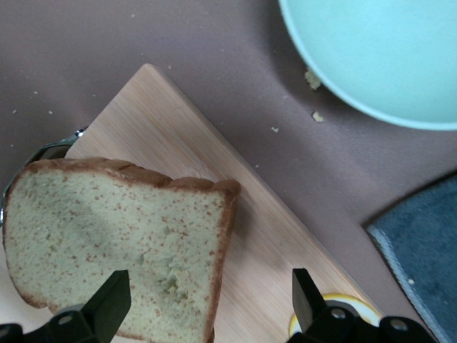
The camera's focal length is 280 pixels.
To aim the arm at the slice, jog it 3.1 inches left and 1.2 inches up.
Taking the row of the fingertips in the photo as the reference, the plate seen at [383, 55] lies above it.
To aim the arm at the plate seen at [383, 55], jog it 3.5 inches right and 4.8 inches up.
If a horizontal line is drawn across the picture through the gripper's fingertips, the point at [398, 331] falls below it.
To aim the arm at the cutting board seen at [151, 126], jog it 1.5 inches left and 3.4 inches up.
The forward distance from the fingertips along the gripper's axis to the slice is 0.3 inches.
